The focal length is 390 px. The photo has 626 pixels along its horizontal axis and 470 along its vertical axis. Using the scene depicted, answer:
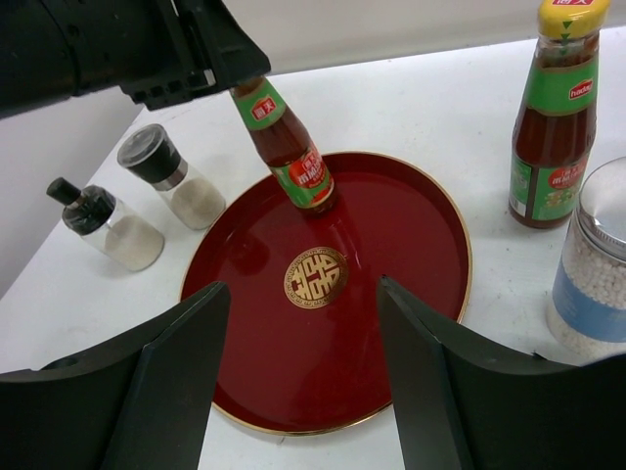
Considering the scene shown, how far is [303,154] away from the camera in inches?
14.49

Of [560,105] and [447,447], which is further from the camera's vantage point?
[560,105]

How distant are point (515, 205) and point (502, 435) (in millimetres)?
321

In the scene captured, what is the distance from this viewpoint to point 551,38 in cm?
21.2

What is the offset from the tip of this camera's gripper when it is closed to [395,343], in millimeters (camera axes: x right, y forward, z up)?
(29, -33, -12)

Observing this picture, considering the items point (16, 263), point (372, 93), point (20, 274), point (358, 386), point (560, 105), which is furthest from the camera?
point (16, 263)

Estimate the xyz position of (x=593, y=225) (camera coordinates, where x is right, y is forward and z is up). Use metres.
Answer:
(0.132, 0.181, 0.006)

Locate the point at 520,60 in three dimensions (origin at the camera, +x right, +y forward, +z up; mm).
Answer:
(250, 462, 216)

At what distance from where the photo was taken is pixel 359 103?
0.531 metres

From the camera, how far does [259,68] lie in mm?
305

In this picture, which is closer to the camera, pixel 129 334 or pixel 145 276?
pixel 129 334

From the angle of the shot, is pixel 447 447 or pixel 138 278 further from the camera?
pixel 138 278

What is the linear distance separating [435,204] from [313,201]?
0.125 metres

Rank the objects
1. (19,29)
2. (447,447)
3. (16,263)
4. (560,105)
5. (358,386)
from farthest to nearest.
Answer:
1. (16,263)
2. (358,386)
3. (560,105)
4. (19,29)
5. (447,447)

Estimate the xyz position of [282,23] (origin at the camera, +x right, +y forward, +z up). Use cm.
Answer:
(-5.2, 61.2, 34.3)

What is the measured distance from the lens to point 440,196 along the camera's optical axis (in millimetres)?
373

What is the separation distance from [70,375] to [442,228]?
0.351 metres

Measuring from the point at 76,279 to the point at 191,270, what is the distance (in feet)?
0.770

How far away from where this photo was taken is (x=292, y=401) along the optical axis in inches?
13.14

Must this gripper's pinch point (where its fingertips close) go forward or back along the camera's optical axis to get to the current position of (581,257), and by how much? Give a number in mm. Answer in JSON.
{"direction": "forward", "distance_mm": 52}

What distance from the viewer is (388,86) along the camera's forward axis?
527 millimetres

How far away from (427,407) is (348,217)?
34.5 centimetres

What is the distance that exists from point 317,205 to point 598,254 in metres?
0.270

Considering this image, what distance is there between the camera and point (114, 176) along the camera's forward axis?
2.199ft

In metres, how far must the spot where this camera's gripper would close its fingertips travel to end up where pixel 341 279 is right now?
0.237

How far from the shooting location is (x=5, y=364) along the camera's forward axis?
508 mm

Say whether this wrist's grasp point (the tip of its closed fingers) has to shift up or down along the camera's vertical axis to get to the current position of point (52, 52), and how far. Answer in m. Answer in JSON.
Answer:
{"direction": "up", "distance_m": 0.112}
